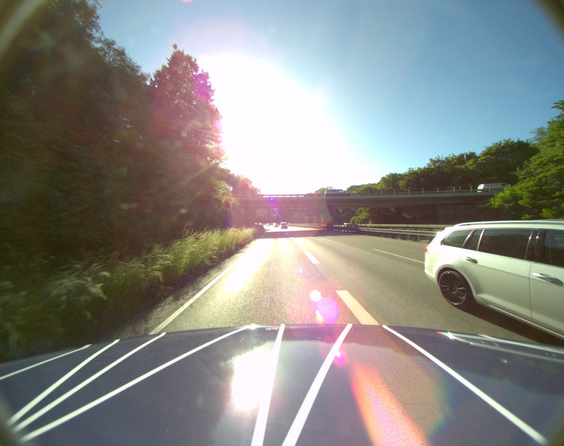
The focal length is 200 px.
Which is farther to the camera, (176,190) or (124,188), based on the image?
(176,190)

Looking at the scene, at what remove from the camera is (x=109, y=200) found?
7390mm

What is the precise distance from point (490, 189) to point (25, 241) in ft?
150

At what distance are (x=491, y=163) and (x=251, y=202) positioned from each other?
5349cm

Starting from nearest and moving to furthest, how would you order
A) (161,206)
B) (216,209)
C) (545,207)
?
(161,206), (216,209), (545,207)

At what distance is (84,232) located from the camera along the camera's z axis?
6471 millimetres

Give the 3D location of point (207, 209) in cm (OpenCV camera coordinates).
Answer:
(-605, -129, 1593)

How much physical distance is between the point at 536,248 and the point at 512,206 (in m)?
30.2

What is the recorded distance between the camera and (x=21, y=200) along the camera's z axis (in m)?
4.89

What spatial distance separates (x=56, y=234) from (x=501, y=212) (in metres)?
38.6

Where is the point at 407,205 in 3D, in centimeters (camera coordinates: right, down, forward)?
(2746, -444, 4372)

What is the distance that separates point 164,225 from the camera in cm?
1017

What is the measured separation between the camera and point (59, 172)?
670cm

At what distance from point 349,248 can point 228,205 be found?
642 inches

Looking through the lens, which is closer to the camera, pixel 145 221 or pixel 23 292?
pixel 23 292

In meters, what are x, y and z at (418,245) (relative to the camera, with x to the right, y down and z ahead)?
(2.95, 0.45, 4.33)

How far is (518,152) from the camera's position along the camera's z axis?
4310 cm

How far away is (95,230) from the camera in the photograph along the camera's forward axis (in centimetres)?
667

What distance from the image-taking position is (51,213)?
18.2 feet

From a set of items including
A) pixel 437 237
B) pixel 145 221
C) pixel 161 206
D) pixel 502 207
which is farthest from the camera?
pixel 502 207

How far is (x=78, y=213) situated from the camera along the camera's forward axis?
238 inches

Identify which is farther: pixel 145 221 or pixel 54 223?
pixel 145 221

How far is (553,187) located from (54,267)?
3975 centimetres
